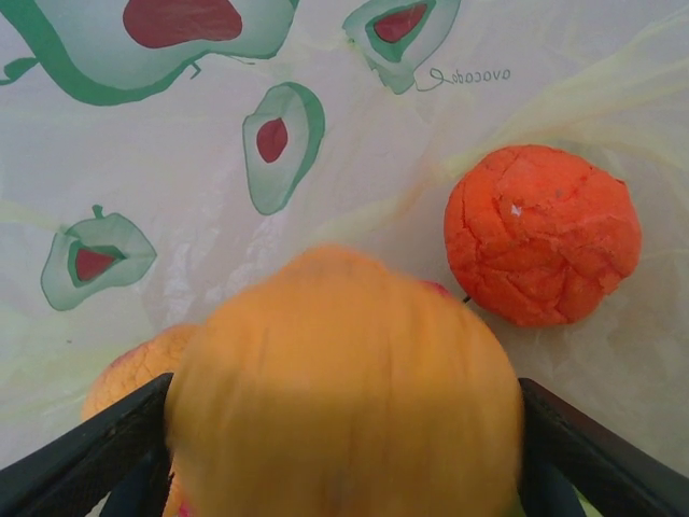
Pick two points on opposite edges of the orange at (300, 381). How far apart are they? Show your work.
Actual size ≈ 7.0 cm
Opposite edges: (171, 381), (517, 381)
Apparent size = 517 - 171 = 346 px
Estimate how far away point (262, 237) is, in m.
0.194
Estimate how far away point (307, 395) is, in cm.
7.2
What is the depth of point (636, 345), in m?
0.150
